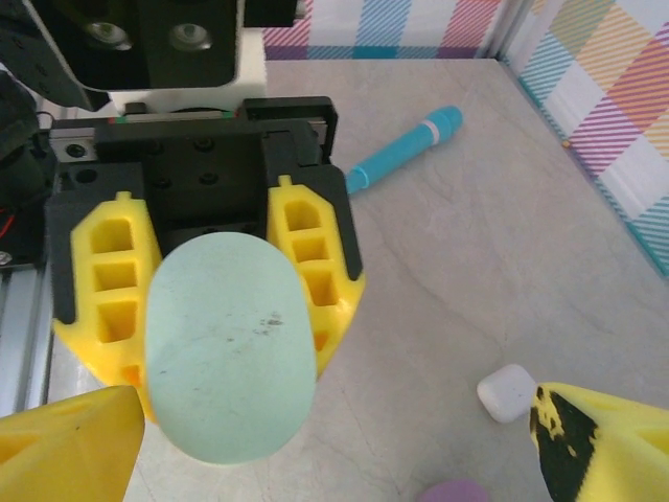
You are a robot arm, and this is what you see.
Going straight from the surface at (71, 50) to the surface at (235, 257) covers 6 cm.
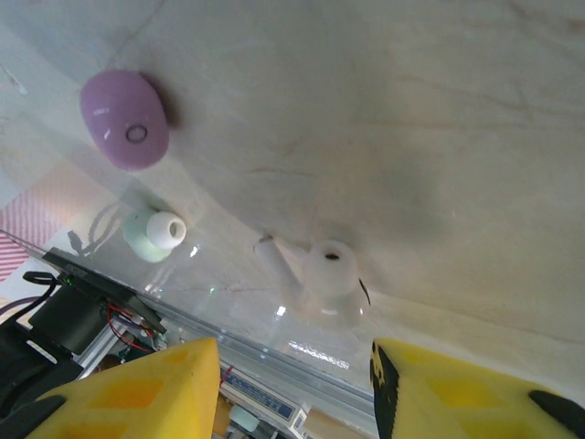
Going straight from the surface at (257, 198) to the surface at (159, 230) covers 5 cm.
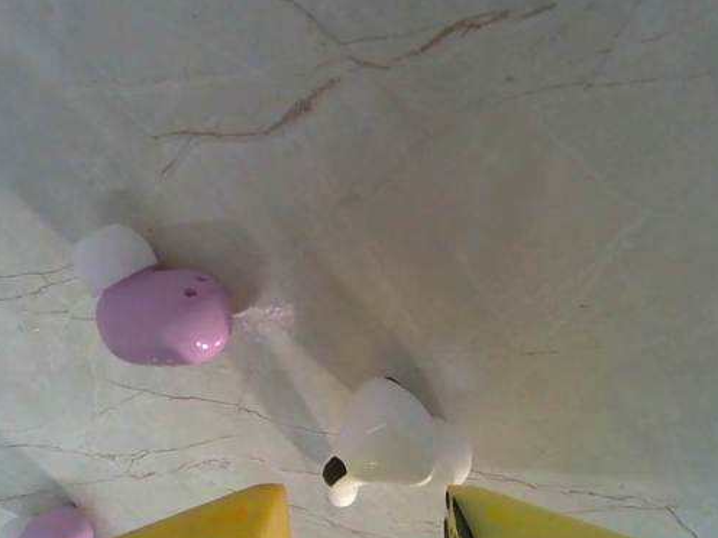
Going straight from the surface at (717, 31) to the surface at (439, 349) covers 5 cm.
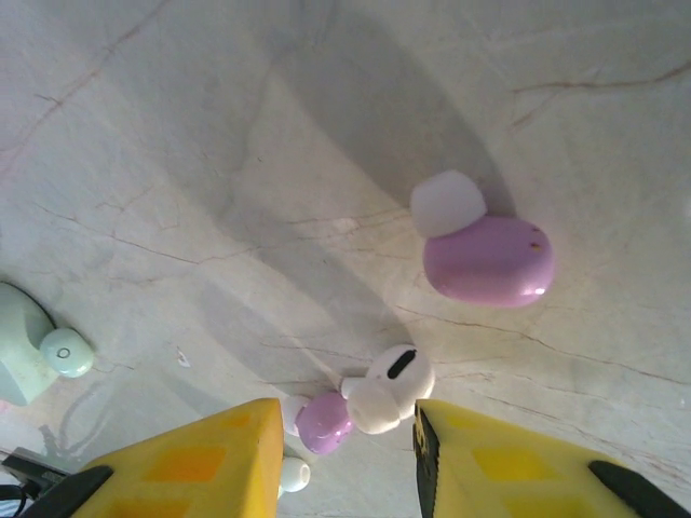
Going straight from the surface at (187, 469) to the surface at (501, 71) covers 8 cm.
